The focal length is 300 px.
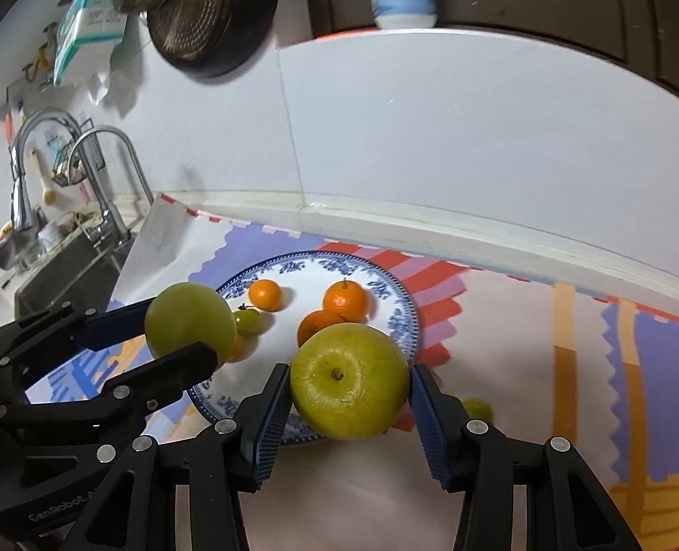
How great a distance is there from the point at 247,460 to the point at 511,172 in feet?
0.937

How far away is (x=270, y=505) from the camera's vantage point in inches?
5.86

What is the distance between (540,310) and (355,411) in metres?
0.238

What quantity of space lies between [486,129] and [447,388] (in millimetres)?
223

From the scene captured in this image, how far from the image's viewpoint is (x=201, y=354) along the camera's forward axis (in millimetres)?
119

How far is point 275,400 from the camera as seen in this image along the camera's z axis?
94 mm

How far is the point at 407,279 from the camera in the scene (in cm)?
29.9

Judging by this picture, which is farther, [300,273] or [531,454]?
[300,273]

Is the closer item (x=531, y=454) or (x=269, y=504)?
(x=531, y=454)

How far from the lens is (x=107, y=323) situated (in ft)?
0.400

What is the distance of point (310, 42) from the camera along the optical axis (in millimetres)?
229

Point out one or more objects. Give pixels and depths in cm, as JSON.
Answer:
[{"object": "small green fruit", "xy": [246, 321], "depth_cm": 25.7}, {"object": "yellow-green fruit", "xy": [350, 387], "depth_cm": 10.0}, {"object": "colourful patterned mat", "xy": [586, 344], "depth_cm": 20.1}]

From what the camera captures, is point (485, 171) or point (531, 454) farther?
point (485, 171)

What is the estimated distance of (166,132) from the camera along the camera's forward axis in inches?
15.73

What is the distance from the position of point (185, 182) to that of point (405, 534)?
1.851 feet

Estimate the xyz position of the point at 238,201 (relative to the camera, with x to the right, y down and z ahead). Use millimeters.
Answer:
(-153, -113, 419)

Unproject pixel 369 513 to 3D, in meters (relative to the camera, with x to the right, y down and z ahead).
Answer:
(0.017, 0.149, 0.140)

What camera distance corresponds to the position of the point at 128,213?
0.608 meters
